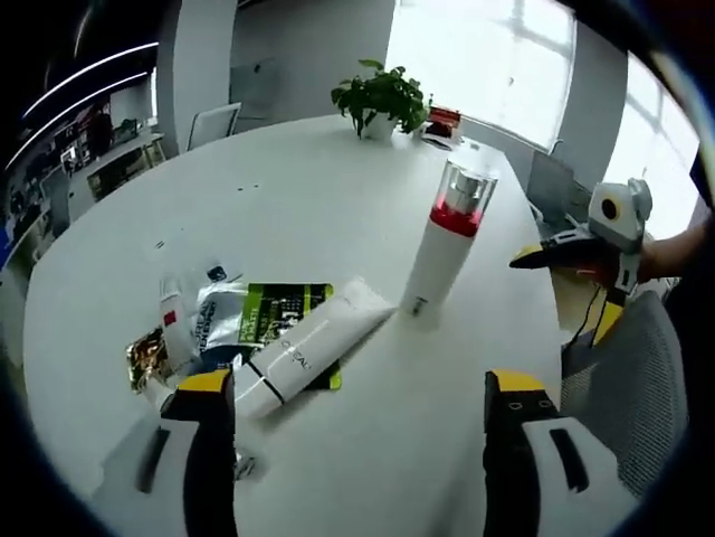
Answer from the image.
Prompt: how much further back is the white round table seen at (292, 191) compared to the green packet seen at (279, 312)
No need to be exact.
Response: Roughly 8 inches

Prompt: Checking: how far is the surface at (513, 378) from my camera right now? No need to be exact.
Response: Roughly 3 inches

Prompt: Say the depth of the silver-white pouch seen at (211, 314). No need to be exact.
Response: Roughly 8 inches

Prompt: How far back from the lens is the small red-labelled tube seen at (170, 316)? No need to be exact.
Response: Roughly 7 inches

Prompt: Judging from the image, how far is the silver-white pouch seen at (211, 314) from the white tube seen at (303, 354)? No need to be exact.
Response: Roughly 5 inches

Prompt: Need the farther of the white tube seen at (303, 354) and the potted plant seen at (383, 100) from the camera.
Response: The potted plant

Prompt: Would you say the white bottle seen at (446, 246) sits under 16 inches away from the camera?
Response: Yes

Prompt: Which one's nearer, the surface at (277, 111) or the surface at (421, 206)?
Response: The surface at (421, 206)

